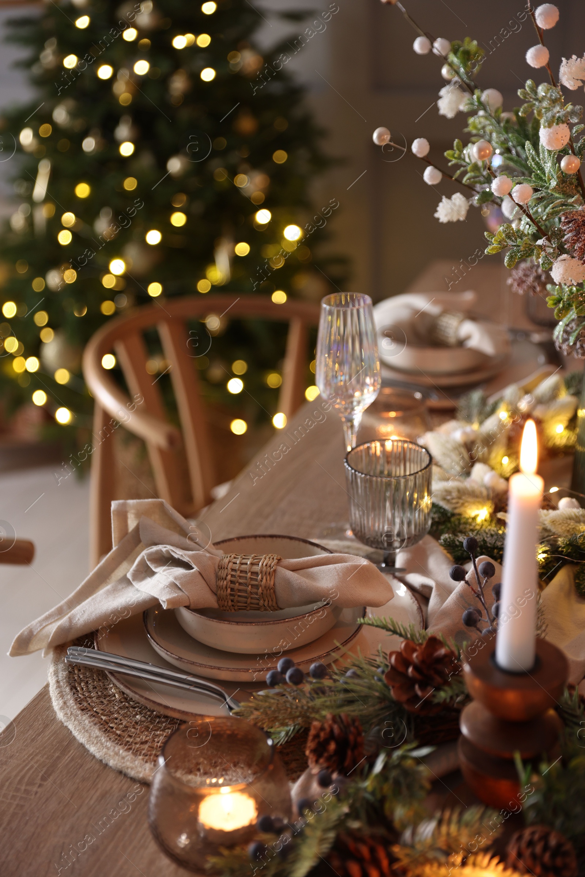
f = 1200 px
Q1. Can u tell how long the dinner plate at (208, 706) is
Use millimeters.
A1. 263 mm or so.

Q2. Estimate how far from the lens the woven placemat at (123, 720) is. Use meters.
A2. The depth is 0.958 m.

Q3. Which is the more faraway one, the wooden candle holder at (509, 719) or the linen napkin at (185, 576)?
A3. The linen napkin sits farther back.

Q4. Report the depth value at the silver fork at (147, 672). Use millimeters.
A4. 962 mm, roughly.

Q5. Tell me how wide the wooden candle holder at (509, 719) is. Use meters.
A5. 0.062 m wide.

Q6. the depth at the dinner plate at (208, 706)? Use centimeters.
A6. Somewhere near 95.4 cm.

